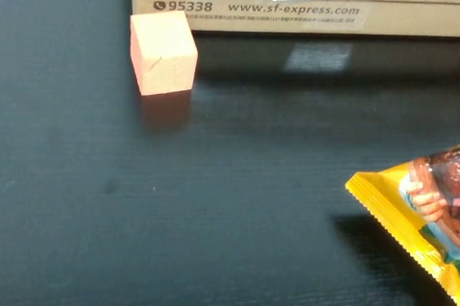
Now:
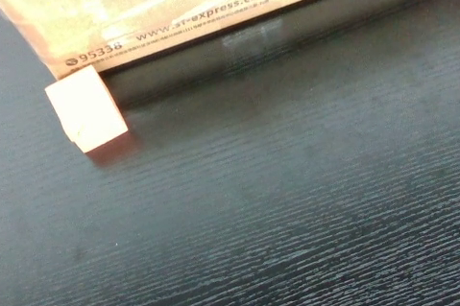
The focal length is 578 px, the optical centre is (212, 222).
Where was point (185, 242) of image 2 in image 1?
[224, 206]
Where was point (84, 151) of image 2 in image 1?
[142, 93]
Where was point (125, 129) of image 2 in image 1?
[188, 87]
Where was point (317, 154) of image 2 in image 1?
[368, 165]
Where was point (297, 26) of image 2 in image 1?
[368, 55]
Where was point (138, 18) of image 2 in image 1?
out of view
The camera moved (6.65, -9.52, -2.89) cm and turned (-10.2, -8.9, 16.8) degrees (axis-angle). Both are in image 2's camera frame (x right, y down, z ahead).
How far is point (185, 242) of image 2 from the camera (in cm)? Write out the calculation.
Same point in image 1: (224, 206)
Lens distortion: small
Corrected for the turn = (224, 206) rotated by (10.2, 8.9, -16.8) degrees = (294, 85)
Disparity in y = 85 - 242 = -157 px
Pixels from centre = 85 - 222 = -137 px
Depth = (focal length * move down - pixels from centre * move ahead) / disparity = (578 * (-9.52) - (-137) * (-2.89)) / (-157) = (-5502.56 - 395.93) / (-157) = -5898.49 / (-157) = 37.6 cm
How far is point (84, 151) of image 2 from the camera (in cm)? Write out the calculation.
Same point in image 1: (142, 93)
Lens distortion: small
Corrected for the turn = (142, 93) rotated by (10.2, 8.9, -16.8) degrees = (179, -3)
Disparity in y = -3 - 151 = -154 px
Pixels from centre = -3 - 222 = -225 px
Depth = (focal length * move down - pixels from centre * move ahead) / disparity = (578 * (-9.52) - (-225) * (-2.89)) / (-154) = (-5502.56 - 650.25) / (-154) = -6152.81 / (-154) = 40.0 cm
